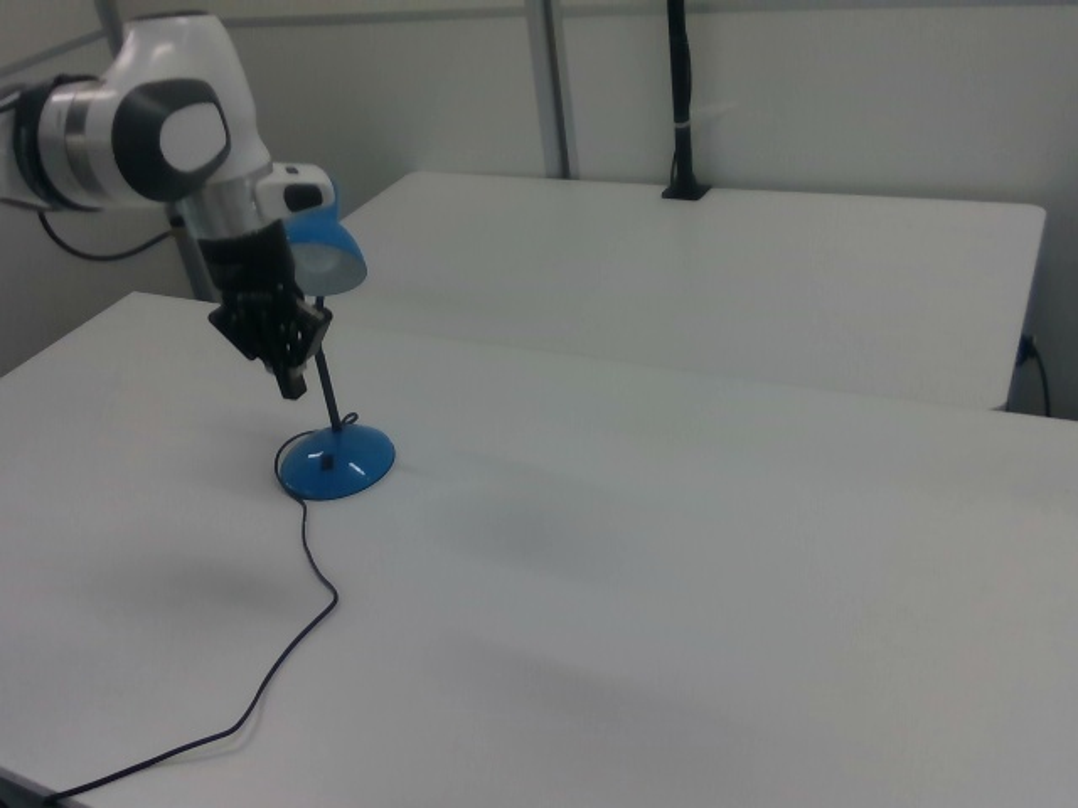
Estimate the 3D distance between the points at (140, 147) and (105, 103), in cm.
3.9
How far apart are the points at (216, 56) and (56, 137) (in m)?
0.140
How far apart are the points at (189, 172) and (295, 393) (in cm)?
27.1
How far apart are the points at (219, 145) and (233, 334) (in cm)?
22.1
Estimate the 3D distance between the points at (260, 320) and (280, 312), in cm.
2.2
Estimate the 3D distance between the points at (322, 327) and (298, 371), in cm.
6.5
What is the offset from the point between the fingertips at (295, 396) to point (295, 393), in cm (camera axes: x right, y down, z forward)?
0.3, -0.3, -1.3
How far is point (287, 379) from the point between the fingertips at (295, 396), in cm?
2.9
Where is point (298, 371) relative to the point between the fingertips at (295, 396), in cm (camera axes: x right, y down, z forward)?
0.8, -2.4, -1.9
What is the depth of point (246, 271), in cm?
89.2
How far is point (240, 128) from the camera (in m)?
0.842
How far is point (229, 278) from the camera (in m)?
0.896
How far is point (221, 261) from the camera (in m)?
0.889
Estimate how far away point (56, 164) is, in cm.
76.1
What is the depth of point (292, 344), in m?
0.973
